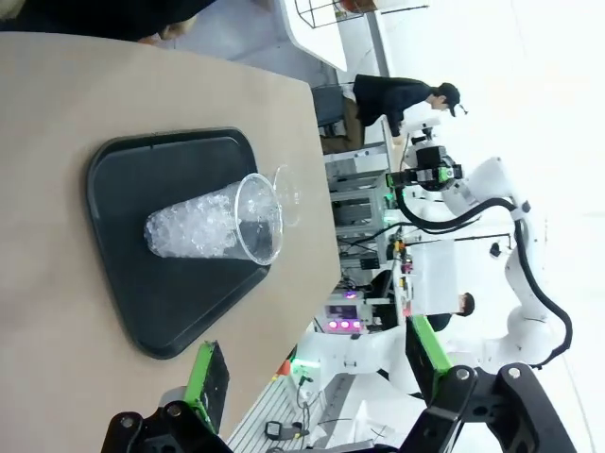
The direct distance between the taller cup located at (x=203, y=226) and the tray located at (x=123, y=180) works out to 5 inches.
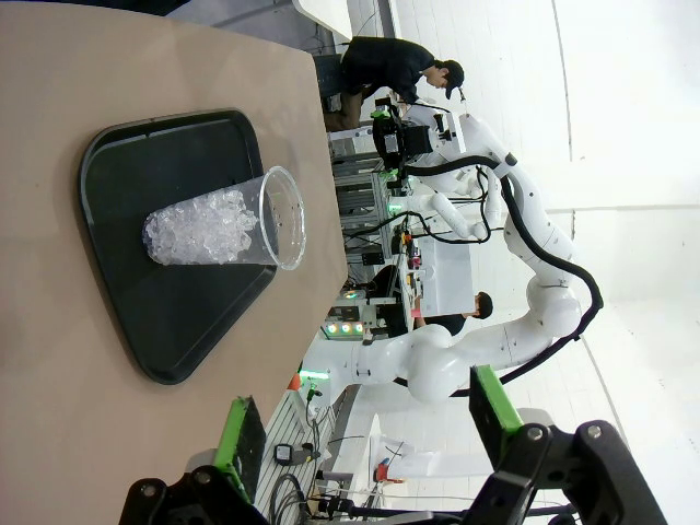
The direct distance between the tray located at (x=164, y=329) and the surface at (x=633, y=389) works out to 153 inches.
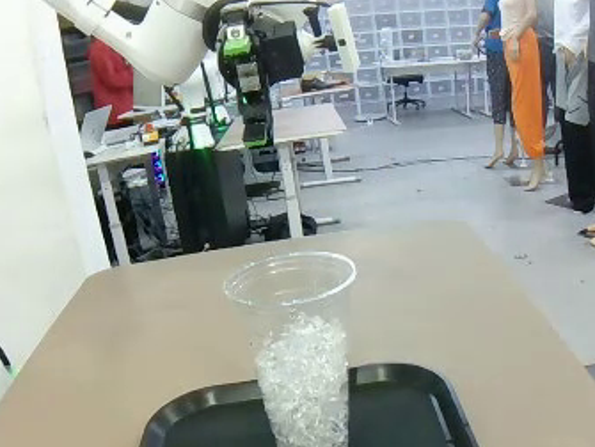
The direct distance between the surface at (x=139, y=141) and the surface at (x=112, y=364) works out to 100 inches.
